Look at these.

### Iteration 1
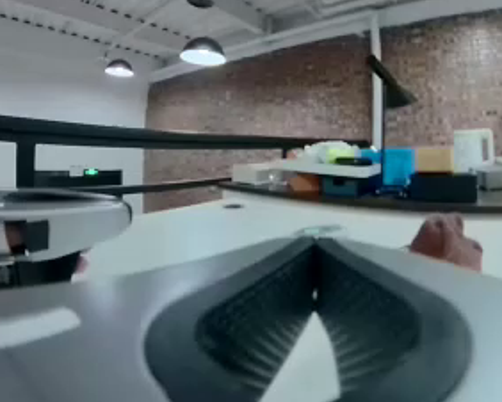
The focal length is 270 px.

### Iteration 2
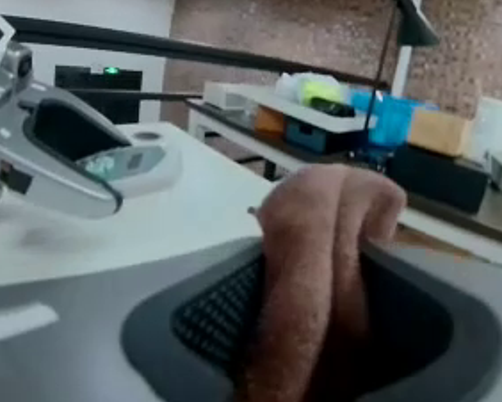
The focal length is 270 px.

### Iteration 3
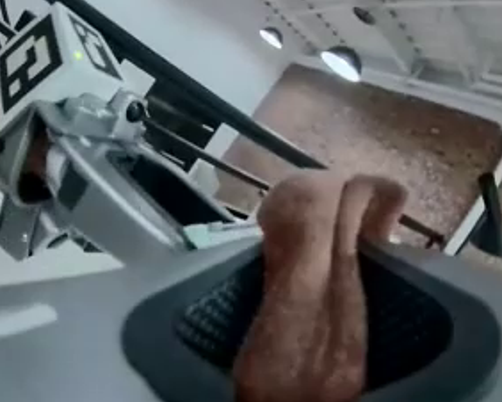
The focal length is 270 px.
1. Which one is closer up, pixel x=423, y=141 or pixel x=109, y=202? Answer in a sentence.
That's pixel x=109, y=202.
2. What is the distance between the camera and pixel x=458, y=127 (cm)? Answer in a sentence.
It's 244 cm away.
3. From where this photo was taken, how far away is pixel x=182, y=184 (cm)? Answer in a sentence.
That's 22 cm.
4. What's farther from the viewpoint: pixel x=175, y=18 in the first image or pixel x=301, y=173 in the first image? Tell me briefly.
Pixel x=175, y=18 in the first image, I'd say.
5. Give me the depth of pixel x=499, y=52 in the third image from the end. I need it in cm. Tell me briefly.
About 163 cm from the camera.
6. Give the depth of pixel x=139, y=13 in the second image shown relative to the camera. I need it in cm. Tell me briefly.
About 453 cm from the camera.
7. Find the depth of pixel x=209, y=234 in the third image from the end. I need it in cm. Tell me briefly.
55 cm or so.
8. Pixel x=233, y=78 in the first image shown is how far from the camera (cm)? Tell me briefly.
Maybe 424 cm.
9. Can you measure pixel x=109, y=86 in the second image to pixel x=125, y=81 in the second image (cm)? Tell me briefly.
Around 35 cm, point to point.
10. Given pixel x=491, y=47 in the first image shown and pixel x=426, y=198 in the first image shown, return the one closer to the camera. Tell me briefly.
pixel x=426, y=198 in the first image shown
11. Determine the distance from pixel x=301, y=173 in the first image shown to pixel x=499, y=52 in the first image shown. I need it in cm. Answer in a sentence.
My estimate is 263 cm.
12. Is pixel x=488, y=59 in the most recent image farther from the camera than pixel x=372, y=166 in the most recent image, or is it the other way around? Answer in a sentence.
Pixel x=372, y=166 in the most recent image is further.
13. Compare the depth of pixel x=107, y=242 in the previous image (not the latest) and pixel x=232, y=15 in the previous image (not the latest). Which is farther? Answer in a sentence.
Pixel x=232, y=15 in the previous image (not the latest) is the more distant one.
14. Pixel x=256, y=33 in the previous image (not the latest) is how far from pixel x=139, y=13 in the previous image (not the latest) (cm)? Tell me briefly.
Roughly 288 cm.
